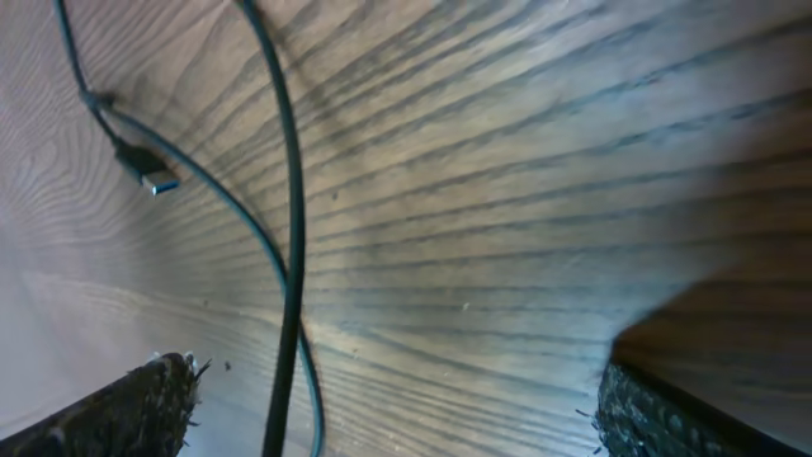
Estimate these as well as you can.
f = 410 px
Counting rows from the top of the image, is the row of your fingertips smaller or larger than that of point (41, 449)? Smaller.
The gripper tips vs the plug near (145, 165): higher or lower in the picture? Lower.
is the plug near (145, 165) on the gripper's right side Nope.
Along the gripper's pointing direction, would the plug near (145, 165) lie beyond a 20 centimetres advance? Nope.
